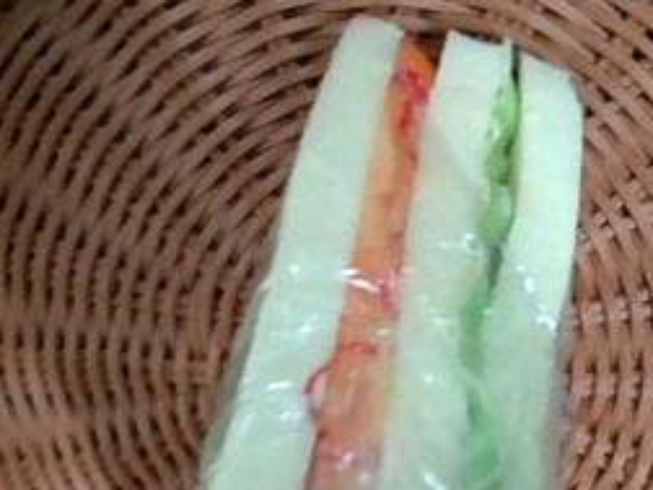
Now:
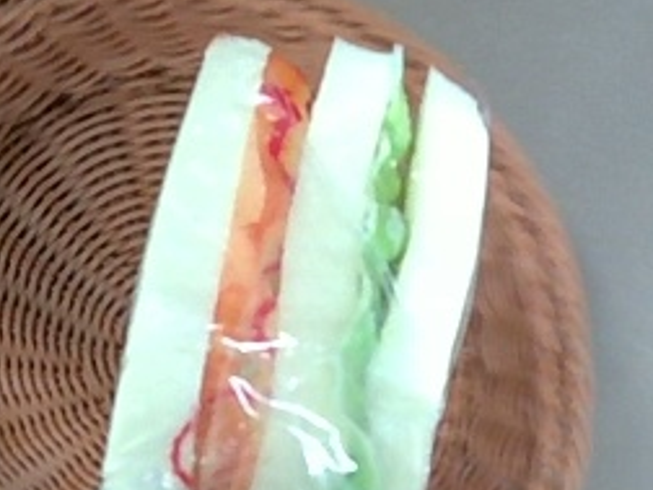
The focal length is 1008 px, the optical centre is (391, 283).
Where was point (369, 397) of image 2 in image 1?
moved
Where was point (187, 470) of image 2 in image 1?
moved
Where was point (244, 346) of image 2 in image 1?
moved
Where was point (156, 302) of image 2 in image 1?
moved
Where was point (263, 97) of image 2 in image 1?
moved
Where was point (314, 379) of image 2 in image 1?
moved
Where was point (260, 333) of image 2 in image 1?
moved
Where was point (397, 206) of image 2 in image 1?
moved
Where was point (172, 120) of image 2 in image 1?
out of view
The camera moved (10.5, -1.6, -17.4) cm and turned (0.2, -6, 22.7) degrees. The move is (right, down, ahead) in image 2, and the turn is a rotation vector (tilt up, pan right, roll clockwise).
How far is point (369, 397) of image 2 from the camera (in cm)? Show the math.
Match in image 1: it moved, so can't triangulate
Depth by eye ≈ 12.8 cm
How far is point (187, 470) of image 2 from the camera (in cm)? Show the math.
Match in image 1: it moved, so can't triangulate
Depth by eye ≈ 11.8 cm
